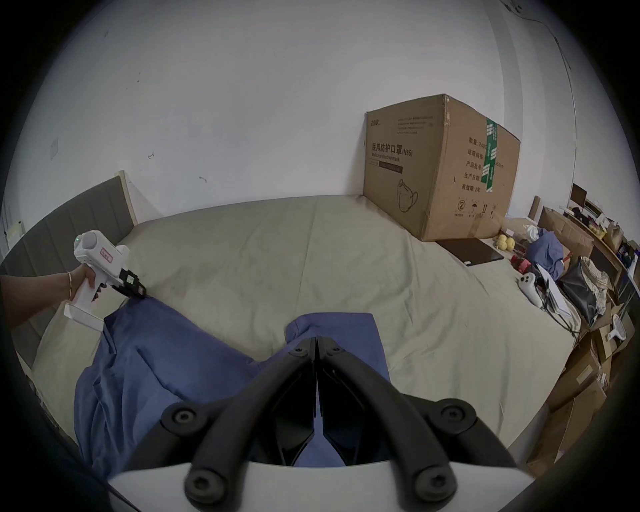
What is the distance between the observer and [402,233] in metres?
0.64

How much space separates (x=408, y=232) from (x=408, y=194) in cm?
14.8

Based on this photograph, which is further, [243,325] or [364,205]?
[364,205]

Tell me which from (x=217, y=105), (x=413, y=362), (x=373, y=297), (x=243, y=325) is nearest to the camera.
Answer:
(x=413, y=362)

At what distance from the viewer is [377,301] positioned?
1.206 ft

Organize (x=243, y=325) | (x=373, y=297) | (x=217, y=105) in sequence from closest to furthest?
(x=243, y=325)
(x=373, y=297)
(x=217, y=105)

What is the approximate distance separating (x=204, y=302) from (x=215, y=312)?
4.6 centimetres

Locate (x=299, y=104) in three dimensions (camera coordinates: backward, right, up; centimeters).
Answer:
(-76.1, -10.5, 77.1)

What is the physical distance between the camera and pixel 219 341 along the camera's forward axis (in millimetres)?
275

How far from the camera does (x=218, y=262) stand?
0.48 meters

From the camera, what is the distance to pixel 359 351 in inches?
10.61

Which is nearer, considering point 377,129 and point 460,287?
point 460,287

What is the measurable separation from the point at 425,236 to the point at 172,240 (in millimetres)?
945

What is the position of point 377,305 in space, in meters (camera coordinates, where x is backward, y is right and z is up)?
(-0.359, 0.114, -0.097)

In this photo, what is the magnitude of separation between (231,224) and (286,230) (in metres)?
0.24

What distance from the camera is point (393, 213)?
760 millimetres

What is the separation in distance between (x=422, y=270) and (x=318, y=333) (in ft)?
1.06

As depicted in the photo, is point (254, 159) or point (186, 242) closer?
point (186, 242)

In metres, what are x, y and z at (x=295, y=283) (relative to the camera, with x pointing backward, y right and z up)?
(-0.415, -0.055, -0.059)

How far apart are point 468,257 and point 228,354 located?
702 mm

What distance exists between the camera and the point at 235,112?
0.72 m

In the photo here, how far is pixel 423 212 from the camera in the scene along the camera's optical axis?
0.57m

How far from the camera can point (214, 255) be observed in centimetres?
50.6
